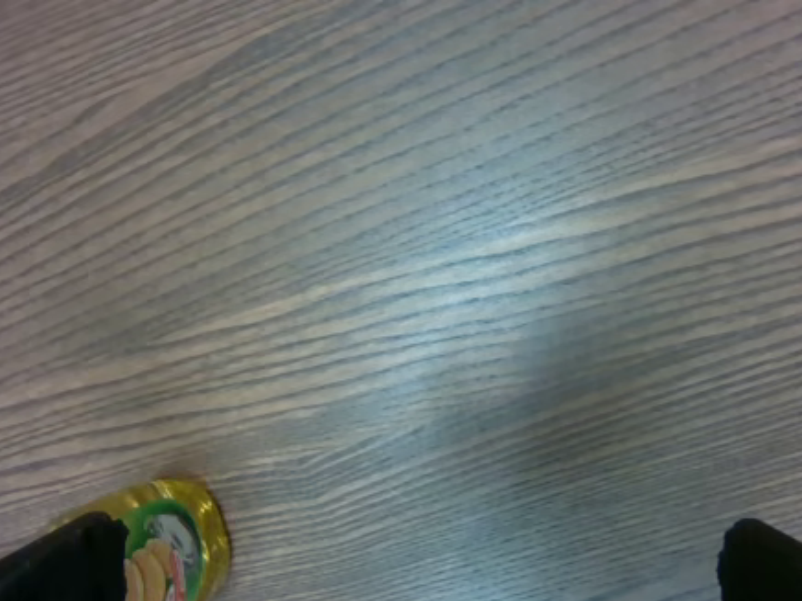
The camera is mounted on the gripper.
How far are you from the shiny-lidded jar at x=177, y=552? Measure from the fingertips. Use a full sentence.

The gap from the gripper tips to the shiny-lidded jar at x=177, y=552 is around 19.2 centimeters.

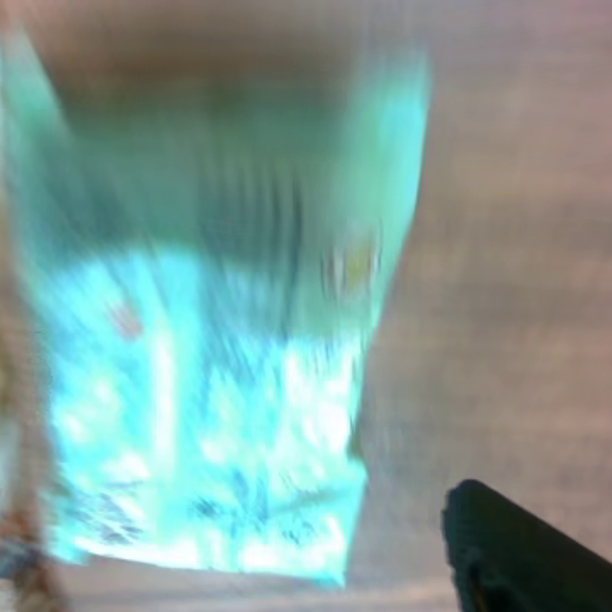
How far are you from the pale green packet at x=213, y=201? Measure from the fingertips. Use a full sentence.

The gap from the gripper tips to the pale green packet at x=213, y=201 is around 6.4 centimeters.

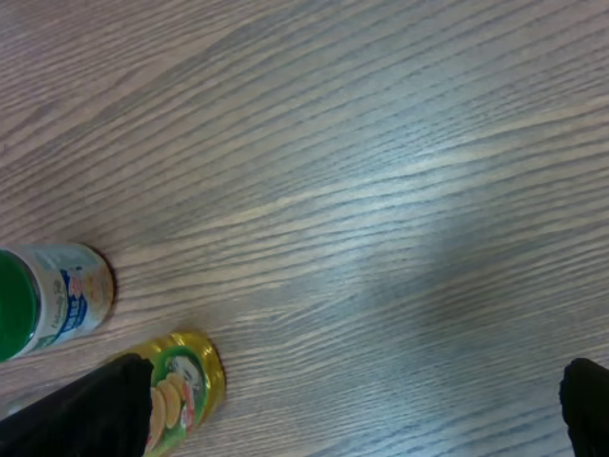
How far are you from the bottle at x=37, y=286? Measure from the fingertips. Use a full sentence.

The gap from the gripper tips to the bottle at x=37, y=286 is around 22.9 centimeters.

